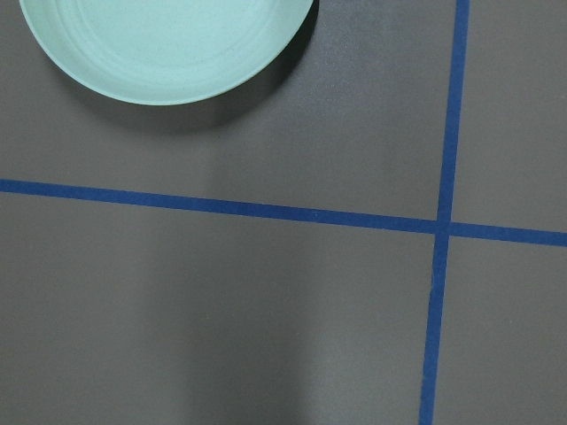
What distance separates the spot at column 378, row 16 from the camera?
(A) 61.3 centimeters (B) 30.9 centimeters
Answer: B
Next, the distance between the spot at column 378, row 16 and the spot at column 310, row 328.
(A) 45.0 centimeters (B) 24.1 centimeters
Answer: B
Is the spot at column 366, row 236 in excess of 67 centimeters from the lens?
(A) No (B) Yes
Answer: A
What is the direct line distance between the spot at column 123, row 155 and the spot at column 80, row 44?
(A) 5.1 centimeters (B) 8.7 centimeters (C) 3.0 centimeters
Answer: B
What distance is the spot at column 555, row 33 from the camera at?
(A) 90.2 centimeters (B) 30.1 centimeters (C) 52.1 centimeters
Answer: B
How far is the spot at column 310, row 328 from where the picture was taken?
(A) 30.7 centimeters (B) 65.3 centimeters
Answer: A
